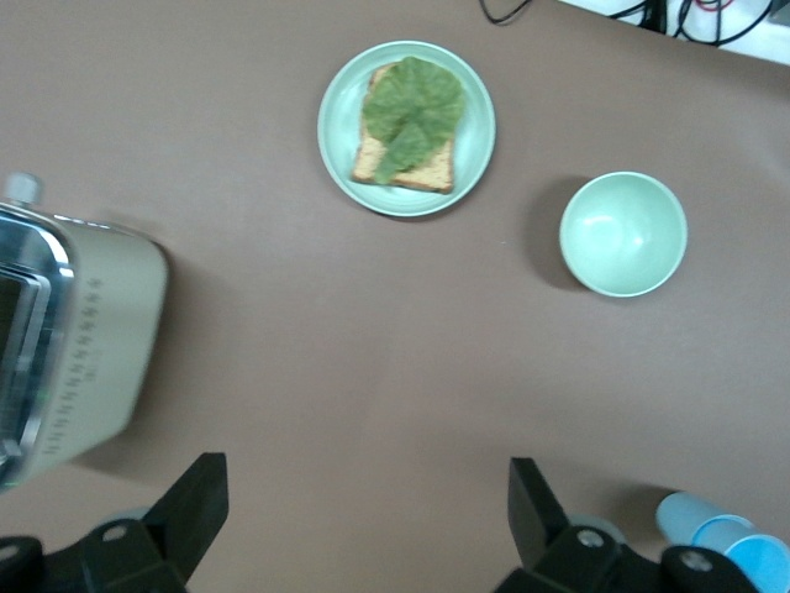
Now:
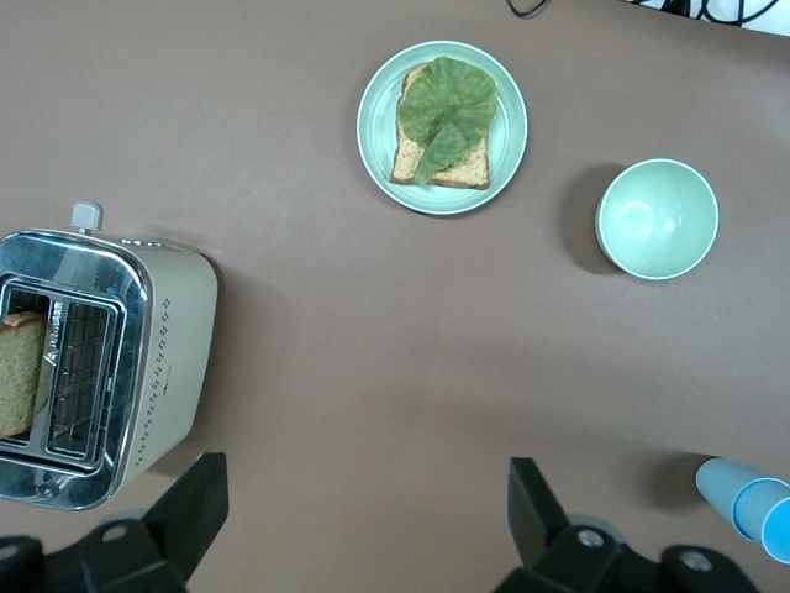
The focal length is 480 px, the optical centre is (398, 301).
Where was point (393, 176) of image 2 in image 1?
[353, 174]
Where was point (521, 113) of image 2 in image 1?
[489, 118]
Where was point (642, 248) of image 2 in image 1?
[608, 264]
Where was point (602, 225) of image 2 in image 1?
[566, 238]
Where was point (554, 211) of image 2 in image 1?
[519, 221]
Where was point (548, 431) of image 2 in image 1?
[502, 451]
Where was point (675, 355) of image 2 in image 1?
[640, 378]
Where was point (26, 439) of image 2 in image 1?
out of view
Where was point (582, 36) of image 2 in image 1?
[555, 46]
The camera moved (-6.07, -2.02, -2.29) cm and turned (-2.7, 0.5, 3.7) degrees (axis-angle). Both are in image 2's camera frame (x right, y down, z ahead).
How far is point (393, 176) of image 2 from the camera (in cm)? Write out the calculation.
Same point in image 1: (353, 174)
Lens distortion: small
Without the rotation = (353, 174) rotated by (2.7, -0.5, -3.7) degrees = (339, 153)
Disparity in x = 339 - 393 = -54 px
Pixels from centre = 339 - 398 = -59 px
Depth = (focal length * move right - pixels from centre * move ahead) / disparity = (480 * (-6.07) - (-59) * (-2.29)) / (-54) = (-2913.6 - 135.11) / (-54) = -3048.71 / (-54) = 56.5 cm
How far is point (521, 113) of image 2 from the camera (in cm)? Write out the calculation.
Same point in image 1: (489, 118)
Lens distortion: small
Without the rotation = (489, 118) rotated by (2.7, -0.5, -3.7) degrees = (473, 86)
Disparity in x = 473 - 521 = -48 px
Pixels from centre = 473 - 398 = 75 px
Depth = (focal length * move right - pixels from centre * move ahead) / disparity = (480 * (-6.07) - 75 * (-2.29)) / (-48) = (-2913.6 - (-171.75)) / (-48) = -2741.85 / (-48) = 57.1 cm
